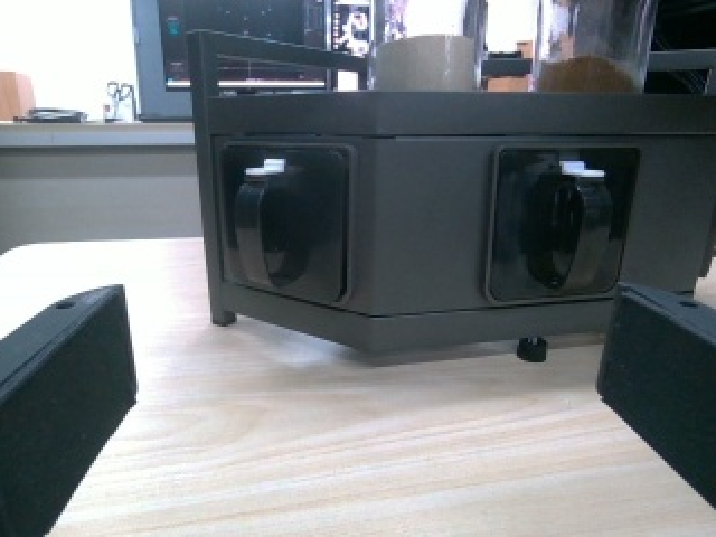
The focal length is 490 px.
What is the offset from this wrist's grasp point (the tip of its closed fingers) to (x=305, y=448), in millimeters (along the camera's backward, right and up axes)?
(-45, -17, -52)

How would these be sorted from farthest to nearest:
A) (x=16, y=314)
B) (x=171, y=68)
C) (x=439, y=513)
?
(x=171, y=68)
(x=16, y=314)
(x=439, y=513)

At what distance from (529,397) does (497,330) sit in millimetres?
32

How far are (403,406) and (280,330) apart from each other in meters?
0.09

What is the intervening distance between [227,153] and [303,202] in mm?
44

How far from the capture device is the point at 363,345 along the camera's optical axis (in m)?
0.20

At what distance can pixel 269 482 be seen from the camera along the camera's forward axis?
0.14 m

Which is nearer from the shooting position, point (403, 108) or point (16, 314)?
point (403, 108)

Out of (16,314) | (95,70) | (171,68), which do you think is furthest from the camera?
(95,70)

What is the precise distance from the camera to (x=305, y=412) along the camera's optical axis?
178 mm

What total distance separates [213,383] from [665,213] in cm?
21.6

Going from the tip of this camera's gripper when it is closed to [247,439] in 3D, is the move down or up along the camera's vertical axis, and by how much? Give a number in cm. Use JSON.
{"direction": "down", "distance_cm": 5.0}

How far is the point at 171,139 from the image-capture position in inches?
58.00

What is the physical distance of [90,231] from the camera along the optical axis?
58.45 inches

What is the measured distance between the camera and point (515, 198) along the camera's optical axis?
19.9cm

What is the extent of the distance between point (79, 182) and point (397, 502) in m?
1.60

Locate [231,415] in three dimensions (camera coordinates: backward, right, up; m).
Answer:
(-0.175, -0.046, -0.054)

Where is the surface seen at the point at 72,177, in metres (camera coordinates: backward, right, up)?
(-1.425, -0.879, 0.280)

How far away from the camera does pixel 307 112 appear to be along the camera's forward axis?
0.618ft

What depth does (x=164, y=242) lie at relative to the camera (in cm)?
41.9

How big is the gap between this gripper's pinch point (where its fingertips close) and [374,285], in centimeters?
7.5

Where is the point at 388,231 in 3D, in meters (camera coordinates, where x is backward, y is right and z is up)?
(-0.185, 0.011, 0.014)

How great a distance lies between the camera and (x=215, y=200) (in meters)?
0.22

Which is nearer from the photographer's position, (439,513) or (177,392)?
(439,513)

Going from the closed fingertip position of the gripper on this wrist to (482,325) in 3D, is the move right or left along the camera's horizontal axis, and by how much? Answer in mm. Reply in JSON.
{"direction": "right", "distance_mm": 53}

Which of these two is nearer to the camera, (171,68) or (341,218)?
(341,218)

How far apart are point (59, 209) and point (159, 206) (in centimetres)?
30.3
